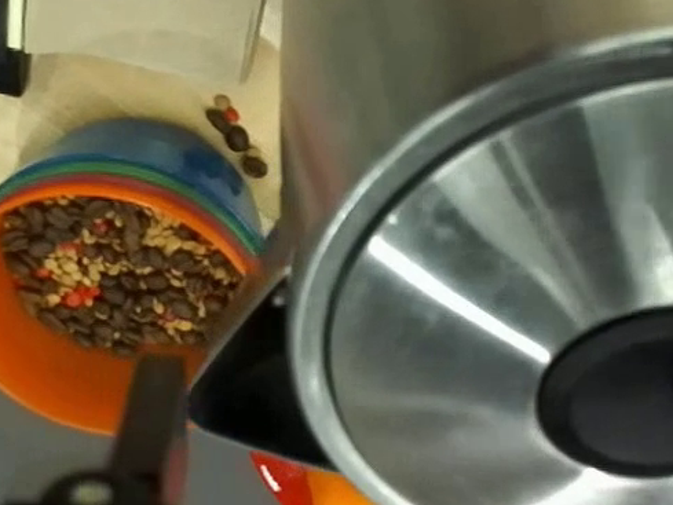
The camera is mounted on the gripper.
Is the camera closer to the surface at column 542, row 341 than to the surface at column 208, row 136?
Yes
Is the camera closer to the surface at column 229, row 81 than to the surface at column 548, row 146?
No
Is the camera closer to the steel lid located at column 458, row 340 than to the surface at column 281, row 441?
Yes
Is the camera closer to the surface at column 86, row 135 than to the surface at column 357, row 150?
No
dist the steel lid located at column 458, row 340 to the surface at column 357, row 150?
Approx. 3.4cm
